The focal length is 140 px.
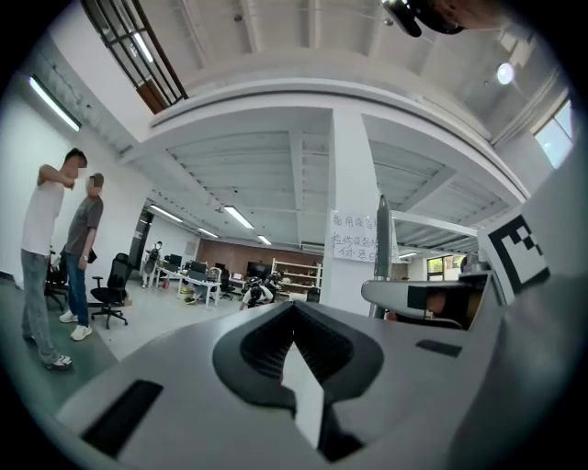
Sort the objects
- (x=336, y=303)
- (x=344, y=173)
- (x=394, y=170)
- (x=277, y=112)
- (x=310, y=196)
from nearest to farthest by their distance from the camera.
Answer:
(x=336, y=303), (x=344, y=173), (x=277, y=112), (x=394, y=170), (x=310, y=196)

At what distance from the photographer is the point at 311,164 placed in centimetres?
173.6

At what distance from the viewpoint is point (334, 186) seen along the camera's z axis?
619 mm

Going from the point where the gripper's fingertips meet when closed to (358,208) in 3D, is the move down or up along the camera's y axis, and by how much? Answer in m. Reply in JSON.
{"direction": "up", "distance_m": 0.162}

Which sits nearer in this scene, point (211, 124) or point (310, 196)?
point (211, 124)

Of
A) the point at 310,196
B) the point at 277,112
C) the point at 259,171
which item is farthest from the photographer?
the point at 310,196

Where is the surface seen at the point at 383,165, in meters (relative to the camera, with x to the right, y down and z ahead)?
(1.161, -0.872, 1.476)

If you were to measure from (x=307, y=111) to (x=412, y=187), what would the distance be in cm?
196.7

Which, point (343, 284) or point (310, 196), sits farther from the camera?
point (310, 196)

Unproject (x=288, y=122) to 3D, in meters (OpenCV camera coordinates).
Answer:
(-0.030, -0.920, 0.960)

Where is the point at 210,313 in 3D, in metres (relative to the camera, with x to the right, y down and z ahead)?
(-2.218, 2.171, 3.132)

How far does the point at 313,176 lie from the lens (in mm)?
1970

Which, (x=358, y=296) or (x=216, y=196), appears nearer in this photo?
(x=358, y=296)

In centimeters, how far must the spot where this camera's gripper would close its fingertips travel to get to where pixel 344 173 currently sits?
65.8

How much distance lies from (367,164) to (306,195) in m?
1.94

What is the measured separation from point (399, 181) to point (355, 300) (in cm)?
205.9

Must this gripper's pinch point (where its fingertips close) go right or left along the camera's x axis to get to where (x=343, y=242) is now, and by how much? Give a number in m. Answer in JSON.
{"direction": "right", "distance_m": 0.184}

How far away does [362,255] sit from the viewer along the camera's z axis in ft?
1.58

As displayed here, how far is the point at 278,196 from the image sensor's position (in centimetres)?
268.8

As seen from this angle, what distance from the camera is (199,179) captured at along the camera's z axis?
2.26 metres

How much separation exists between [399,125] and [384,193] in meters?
1.45

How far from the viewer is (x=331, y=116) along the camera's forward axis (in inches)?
33.33

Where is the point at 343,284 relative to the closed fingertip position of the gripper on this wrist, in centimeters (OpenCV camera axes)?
(17.8, 13.3, 36.7)

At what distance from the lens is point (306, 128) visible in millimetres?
1003

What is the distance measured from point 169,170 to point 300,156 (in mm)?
2152

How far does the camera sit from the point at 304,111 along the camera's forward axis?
0.85 metres

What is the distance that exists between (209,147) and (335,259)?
6.771 feet
